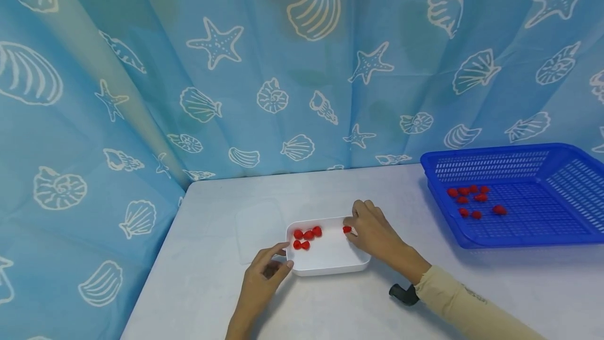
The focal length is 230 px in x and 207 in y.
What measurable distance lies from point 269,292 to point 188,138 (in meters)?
0.461

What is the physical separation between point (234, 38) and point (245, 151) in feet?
0.999

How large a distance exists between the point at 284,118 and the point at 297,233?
31.0 cm

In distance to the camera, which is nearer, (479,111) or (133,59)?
(133,59)

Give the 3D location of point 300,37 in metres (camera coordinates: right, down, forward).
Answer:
(0.007, -0.274, 0.435)

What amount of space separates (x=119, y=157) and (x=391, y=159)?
679mm

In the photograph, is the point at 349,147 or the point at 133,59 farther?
the point at 349,147

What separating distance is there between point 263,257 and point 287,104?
0.376 metres

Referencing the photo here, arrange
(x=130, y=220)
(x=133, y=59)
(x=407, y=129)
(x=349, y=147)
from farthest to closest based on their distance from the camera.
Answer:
(x=349, y=147) → (x=407, y=129) → (x=130, y=220) → (x=133, y=59)

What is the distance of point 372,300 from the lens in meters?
0.442

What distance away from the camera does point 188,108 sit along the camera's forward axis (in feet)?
1.787

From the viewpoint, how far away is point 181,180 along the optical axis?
2.417ft

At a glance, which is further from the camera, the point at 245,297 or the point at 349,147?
the point at 349,147

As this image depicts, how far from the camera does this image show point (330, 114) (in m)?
0.561

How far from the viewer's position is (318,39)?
433 mm

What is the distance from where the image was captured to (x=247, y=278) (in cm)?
44.0

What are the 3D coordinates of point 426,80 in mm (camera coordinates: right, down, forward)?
(280, -215, 504)

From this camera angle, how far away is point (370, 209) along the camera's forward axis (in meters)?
0.476

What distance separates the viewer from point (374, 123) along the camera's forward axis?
23.65 inches

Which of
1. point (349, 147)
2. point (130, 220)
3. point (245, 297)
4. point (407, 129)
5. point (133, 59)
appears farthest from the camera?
point (349, 147)

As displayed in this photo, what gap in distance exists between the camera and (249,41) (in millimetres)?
442

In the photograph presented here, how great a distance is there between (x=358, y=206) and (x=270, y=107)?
319 mm

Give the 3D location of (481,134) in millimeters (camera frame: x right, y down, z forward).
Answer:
(492, -107, 624)
